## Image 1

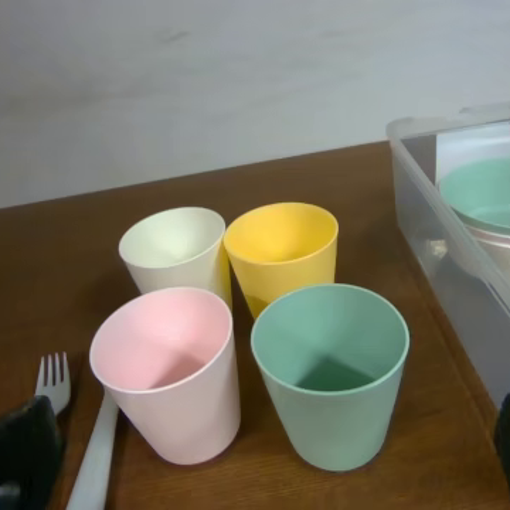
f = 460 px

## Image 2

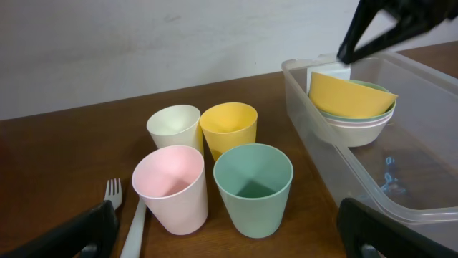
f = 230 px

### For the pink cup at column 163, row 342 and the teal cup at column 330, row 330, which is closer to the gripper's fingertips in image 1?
The teal cup

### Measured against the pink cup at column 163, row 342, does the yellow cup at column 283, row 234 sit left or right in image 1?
Right

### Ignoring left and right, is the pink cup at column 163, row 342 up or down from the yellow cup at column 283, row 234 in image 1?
Down

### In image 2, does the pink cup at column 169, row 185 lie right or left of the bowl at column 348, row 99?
Left

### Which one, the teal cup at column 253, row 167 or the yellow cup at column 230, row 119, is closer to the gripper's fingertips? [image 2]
The teal cup

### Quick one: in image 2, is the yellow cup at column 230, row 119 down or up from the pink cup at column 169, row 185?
Up

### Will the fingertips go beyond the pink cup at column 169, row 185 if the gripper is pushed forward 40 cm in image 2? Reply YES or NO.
YES

